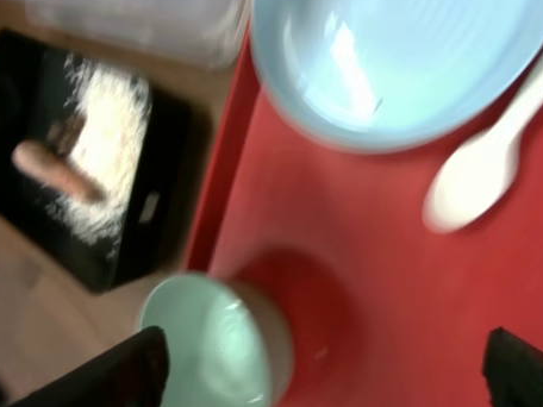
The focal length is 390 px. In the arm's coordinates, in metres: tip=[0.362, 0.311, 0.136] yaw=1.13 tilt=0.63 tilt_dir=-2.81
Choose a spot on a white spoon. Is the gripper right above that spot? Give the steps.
White spoon: pixel (476, 174)
Spot straight below the gripper: (439, 268)
Offset right in the image ≈ 0.021 m
Offset up in the image ≈ 0.053 m
Image right, in the arm's axes = (cos(yaw), sin(yaw)) = (cos(1.13), sin(1.13)) = (0.427, 0.904)
Image up, in the arm's axes = (-sin(yaw), cos(yaw)) = (-0.904, 0.427)
Move = offset right × image right + offset up × image up = 0.021 × (0.427, 0.904) + 0.053 × (-0.904, 0.427) = (-0.039, 0.042) m
New position = tip + move = (0.362, 0.311) + (-0.039, 0.042) = (0.323, 0.353) m
Length of the move = √((-0.039)² + 0.042²) = 0.057 m
Lined up (within 0.02 m)? 0.057 ≥ 0.02, so no
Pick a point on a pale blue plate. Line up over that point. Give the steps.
Pale blue plate: pixel (384, 63)
Spot straight below the gripper: (439, 268)
Offset right in the image ≈ -0.032 m
Offset up in the image ≈ 0.122 m
Image right, in the arm's axes = (cos(yaw), sin(yaw)) = (cos(1.13), sin(1.13)) = (0.427, 0.904)
Image up, in the arm's axes = (-sin(yaw), cos(yaw)) = (-0.904, 0.427)
Move = offset right × image right + offset up × image up = -0.032 × (0.427, 0.904) + 0.122 × (-0.904, 0.427) = (-0.124, 0.023) m
New position = tip + move = (0.362, 0.311) + (-0.124, 0.023) = (0.238, 0.334) m
Length of the move = √((-0.124)² + 0.023²) = 0.126 m
Lined up before moving (within 0.02 m)? 0.126 ≥ 0.02, so no
